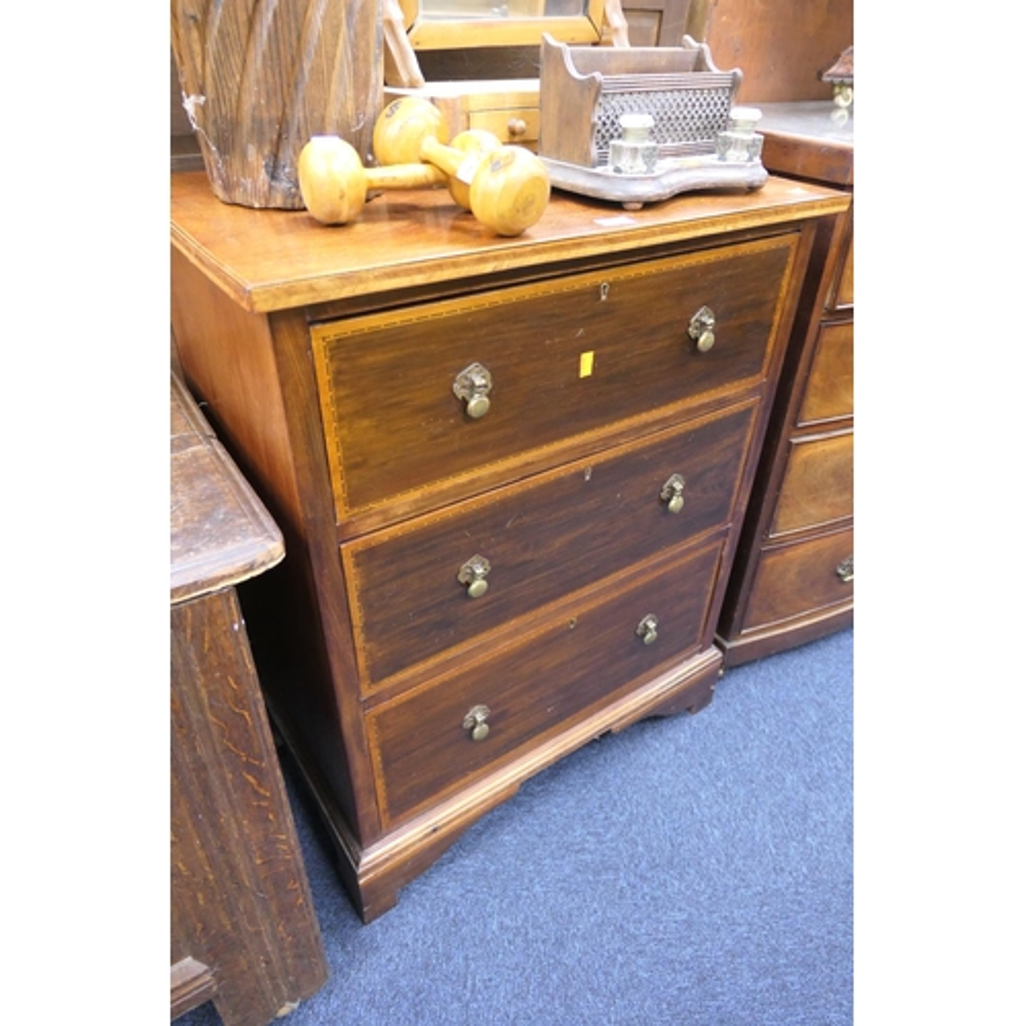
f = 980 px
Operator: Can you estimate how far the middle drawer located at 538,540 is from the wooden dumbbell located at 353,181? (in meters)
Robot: roughly 0.465 meters
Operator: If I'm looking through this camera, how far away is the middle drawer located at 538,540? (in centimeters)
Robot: Around 117.0 centimeters.
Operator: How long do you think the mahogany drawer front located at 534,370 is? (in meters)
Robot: close to 0.502 meters
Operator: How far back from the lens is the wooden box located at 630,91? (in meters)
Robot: 1.066 meters from the camera.
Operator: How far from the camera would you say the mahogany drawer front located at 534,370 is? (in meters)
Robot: I'd say 1.028 meters.
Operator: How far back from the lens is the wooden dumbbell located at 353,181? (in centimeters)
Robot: It's 90.4 centimeters away.
